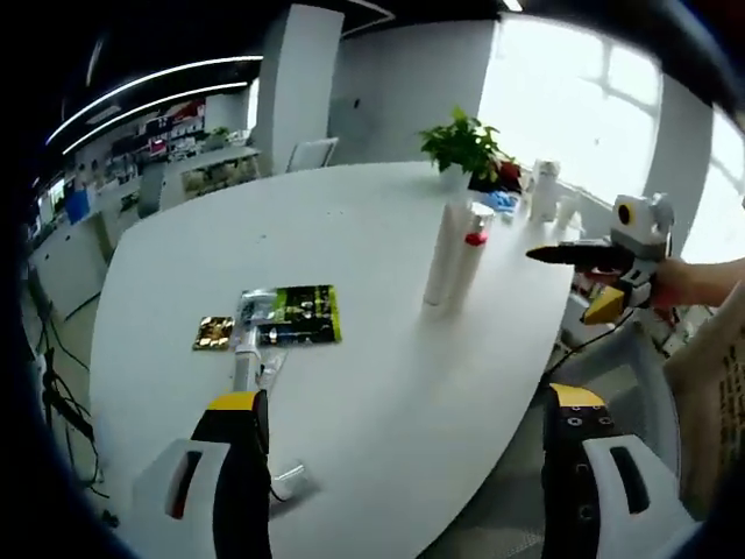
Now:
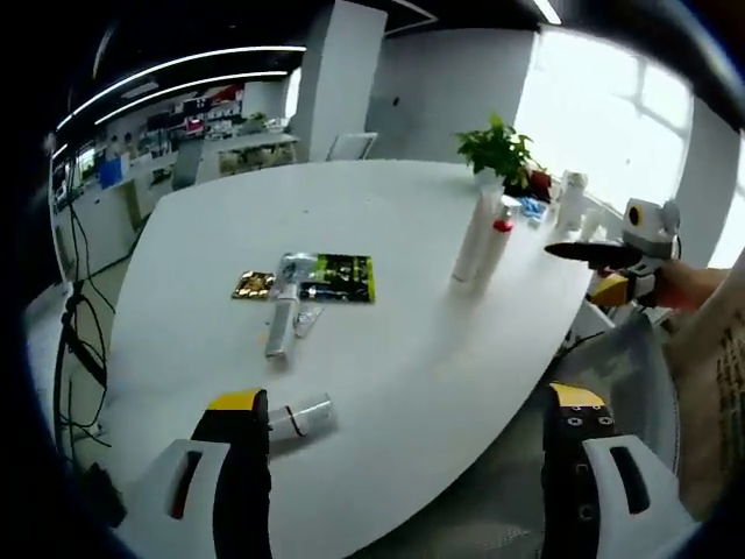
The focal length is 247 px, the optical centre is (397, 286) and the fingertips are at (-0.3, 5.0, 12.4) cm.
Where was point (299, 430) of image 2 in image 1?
[279, 497]
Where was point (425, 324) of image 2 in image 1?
[399, 360]
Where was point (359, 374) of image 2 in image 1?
[333, 428]
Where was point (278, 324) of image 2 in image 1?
[240, 381]
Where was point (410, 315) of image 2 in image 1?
[381, 351]
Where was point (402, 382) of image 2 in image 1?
[380, 431]
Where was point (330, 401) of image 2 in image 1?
[303, 465]
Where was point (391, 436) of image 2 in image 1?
[376, 490]
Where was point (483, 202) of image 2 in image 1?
[452, 213]
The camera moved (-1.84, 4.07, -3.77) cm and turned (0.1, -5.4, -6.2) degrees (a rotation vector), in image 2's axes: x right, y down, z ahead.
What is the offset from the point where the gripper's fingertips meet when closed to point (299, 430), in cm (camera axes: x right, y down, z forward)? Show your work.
Same point in image 1: (279, 497)
Lens distortion: too large to triangulate
Depth ≈ 17.8 cm
Right of the camera ≈ -8.6 cm
Down from the camera ≈ 12.7 cm
Offset = (right, down, depth) - fingertips = (-8.6, 12.7, 17.8) - (-0.3, 5.0, 12.4) = (-8.3, 7.7, 5.4) cm
Between the fingers? no
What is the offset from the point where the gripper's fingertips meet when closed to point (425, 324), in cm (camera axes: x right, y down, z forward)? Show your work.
Same point in image 1: (399, 360)
Lens distortion: small
With the camera's turn undone = (399, 360) rotated by (-0.1, 5.4, 6.2) degrees = (414, 362)
Disparity in y = 362 - 324 = 38 px
Pixels from centre = 362 - 286 = 76 px
Depth = (focal length * move down - pixels from centre * move ahead) / disparity = (247 * 4.07 - 76 * (-3.77)) / 38 = (1005.29 - (-286.52)) / 38 = 1291.81 / 38 = 34.0 cm
Right of the camera = (x - centre x) * depth / focal length = (425 - 397) * 34.0 / 247 = 3.9 cm
Down from the camera = (y - centre y) * depth / focal length = (324 - 286) * 34.0 / 247 = 5.2 cm
Offset = (right, down, depth) - fingertips = (3.9, 5.2, 34.0) - (-0.3, 5.0, 12.4) = (4.2, 0.2, 21.6) cm
Between the fingers? no
